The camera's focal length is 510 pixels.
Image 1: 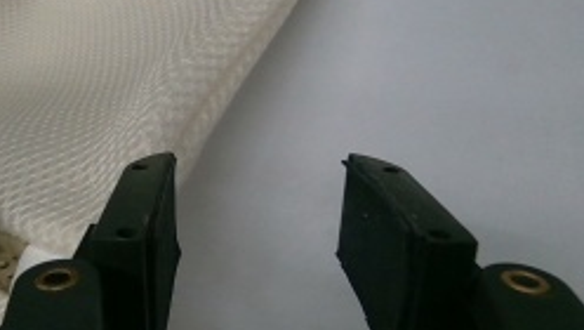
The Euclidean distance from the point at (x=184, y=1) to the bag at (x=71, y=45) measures 5.8 cm.
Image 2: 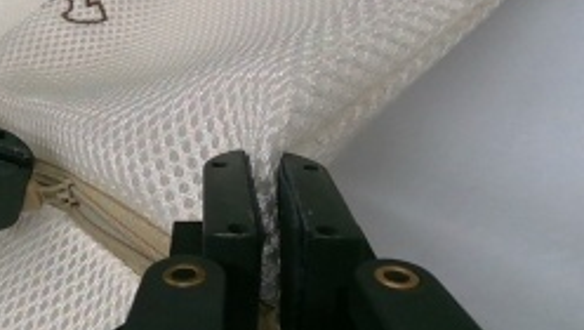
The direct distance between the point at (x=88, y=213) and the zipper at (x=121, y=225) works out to 1.8 cm.
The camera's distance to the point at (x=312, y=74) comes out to 13.4 cm.
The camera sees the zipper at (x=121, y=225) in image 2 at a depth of 14.3 cm.
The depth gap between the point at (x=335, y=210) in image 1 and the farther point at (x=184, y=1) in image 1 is 6.8 cm.
